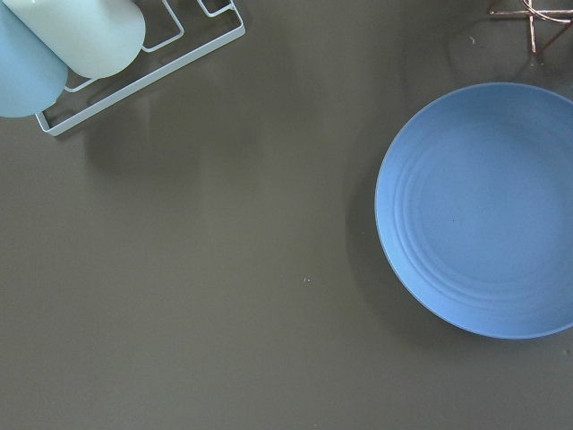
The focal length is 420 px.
The point at (320, 146) is at a depth of 41 cm.
The point at (255, 63) has a depth from the camera of 42 cm.
The image puts the point at (147, 46) at a depth of 43 cm.
In this photo, of the point at (45, 61) and the point at (125, 311), the one closer to the camera is the point at (45, 61).
